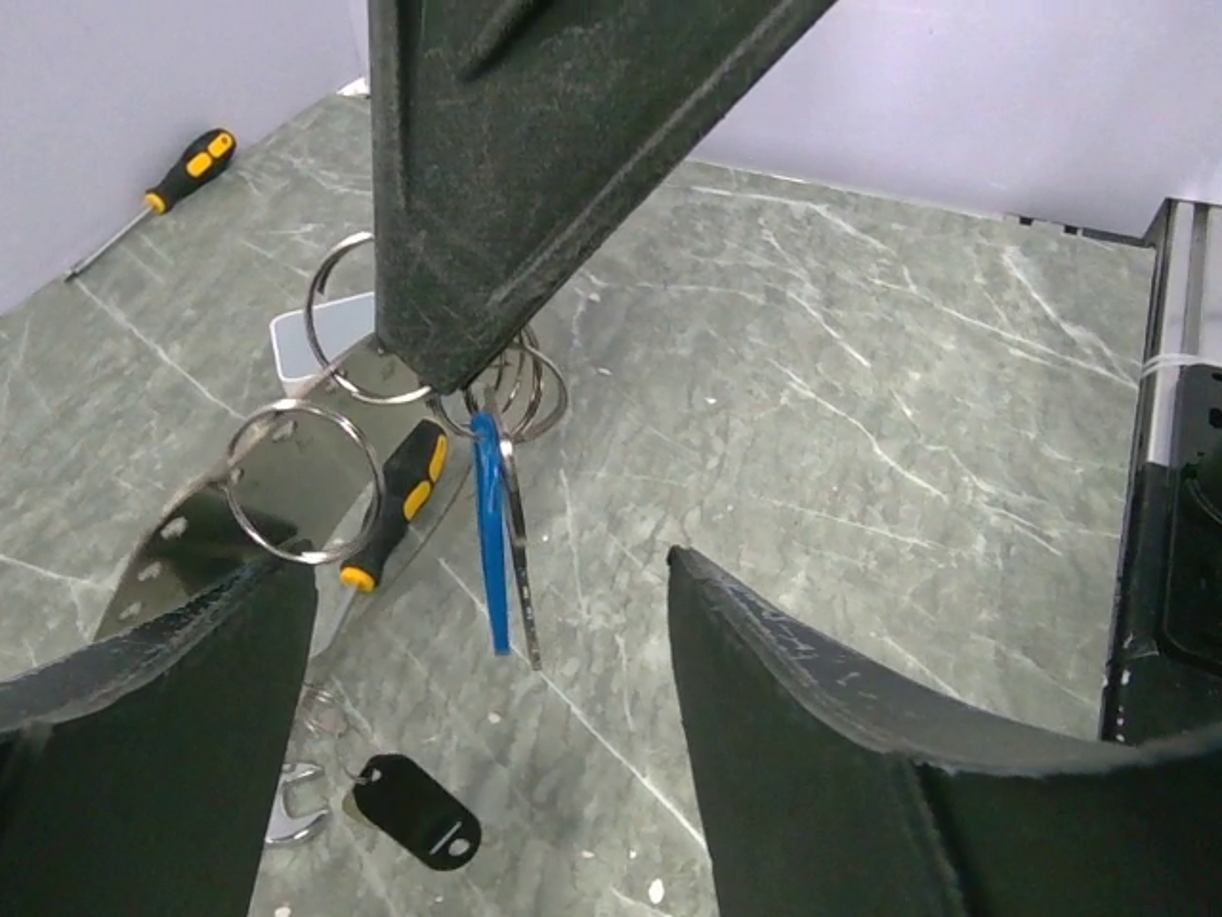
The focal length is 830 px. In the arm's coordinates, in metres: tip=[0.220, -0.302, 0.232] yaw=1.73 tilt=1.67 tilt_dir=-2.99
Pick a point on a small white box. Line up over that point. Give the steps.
Small white box: pixel (342, 316)
Spot straight below the gripper: (489, 560)
Gap right in the image ~ -0.128 m
Gap up in the image ~ 0.341 m
Image right, in the arm's axes = (cos(yaw), sin(yaw)) = (cos(1.73), sin(1.73)) = (-0.159, 0.987)
Image up, in the arm's axes = (-sin(yaw), cos(yaw)) = (-0.987, -0.159)
Move = gap right * image right + gap up * image up = -0.128 * (-0.159, 0.987) + 0.341 * (-0.987, -0.159) = (-0.316, -0.181) m
Goal = tip + move = (0.220, -0.302) + (-0.316, -0.181) = (-0.096, -0.483) m
Length of the move = sqrt((-0.316)**2 + (-0.181)**2) = 0.364 m
Already lined up (within 0.02 m)? 0.364 >= 0.02, so no
